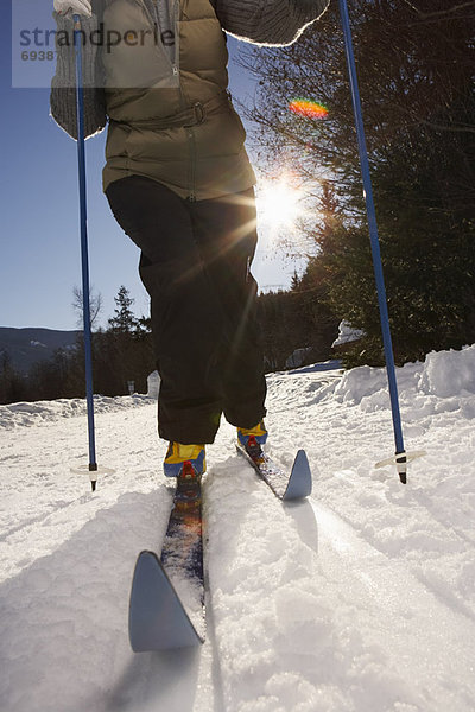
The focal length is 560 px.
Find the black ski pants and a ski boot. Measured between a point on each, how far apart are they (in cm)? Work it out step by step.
Black ski pants: at (197, 304), depth ≈ 137.1 cm
Ski boot: at (185, 471), depth ≈ 137.0 cm
Difference in the image plane ≈ 41.2 cm
Depth difference = 137.1 - 137.0 = 0.1 cm
Total distance = √(difference in the image plane² + depth difference²) = √(41.2² + 0.1²) = 41.2 cm
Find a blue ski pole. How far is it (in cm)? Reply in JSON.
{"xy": [84, 246], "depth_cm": 163.8}
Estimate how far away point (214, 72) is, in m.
1.532
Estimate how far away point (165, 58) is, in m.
1.440
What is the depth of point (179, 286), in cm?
137.0
